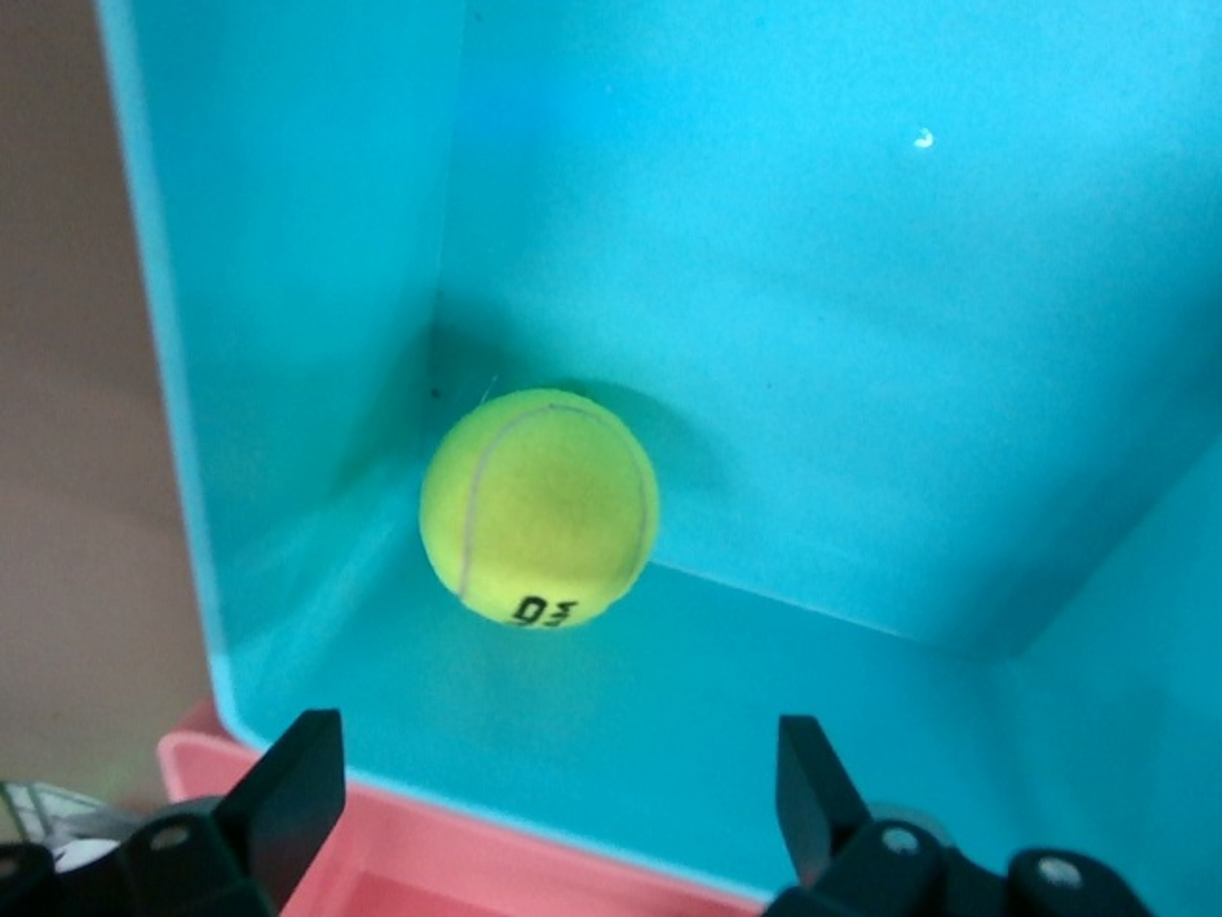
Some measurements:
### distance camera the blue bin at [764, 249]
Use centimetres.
around 19 cm

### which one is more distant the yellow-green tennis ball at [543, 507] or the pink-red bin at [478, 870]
the pink-red bin

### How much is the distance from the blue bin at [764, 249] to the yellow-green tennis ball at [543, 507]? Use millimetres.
around 86 mm

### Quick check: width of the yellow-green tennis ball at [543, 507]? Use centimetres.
around 7 cm

